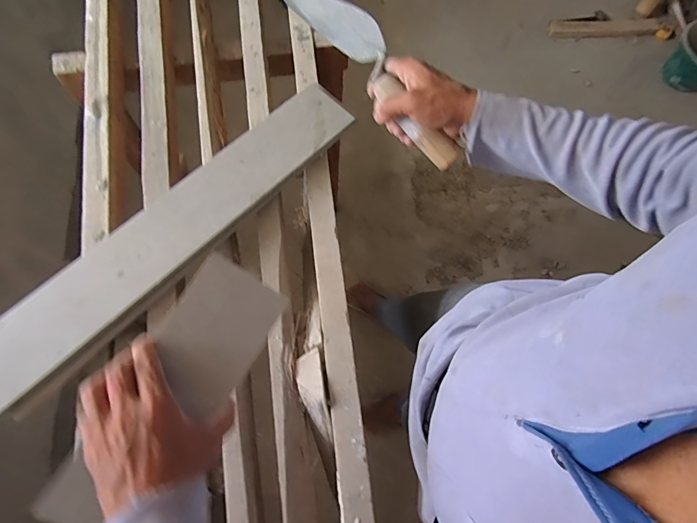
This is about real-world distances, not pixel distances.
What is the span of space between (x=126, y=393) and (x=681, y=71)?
2.126 metres

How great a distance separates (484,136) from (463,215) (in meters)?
1.111

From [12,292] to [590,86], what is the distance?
2187mm

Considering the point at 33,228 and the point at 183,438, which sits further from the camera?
the point at 33,228

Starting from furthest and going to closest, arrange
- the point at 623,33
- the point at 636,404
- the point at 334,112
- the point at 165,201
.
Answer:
the point at 623,33 > the point at 334,112 > the point at 165,201 > the point at 636,404

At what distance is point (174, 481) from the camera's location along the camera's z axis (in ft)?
0.956

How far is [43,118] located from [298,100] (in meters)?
0.822

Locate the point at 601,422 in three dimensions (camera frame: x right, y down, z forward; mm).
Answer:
(129, 82, 201)

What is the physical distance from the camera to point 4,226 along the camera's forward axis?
0.895m

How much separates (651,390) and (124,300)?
0.518 metres

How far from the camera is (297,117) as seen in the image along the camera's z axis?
58.9 cm

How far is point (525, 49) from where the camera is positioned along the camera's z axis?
1616mm

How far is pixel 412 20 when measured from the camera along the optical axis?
1.830 meters

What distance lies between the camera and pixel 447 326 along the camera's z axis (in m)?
0.434

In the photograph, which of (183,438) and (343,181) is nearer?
(183,438)

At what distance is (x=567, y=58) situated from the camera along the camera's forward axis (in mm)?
1627

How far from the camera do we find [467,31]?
1798mm

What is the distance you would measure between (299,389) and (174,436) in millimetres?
214

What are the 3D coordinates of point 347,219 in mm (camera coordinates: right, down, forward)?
(-4, -159, 1434)

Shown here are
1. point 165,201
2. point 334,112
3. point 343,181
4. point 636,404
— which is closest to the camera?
point 636,404

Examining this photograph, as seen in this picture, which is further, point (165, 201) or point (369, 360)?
point (369, 360)

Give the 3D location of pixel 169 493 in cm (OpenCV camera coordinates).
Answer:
(-13.1, 16.9, 28.4)

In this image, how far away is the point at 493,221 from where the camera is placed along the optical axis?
1.486 meters
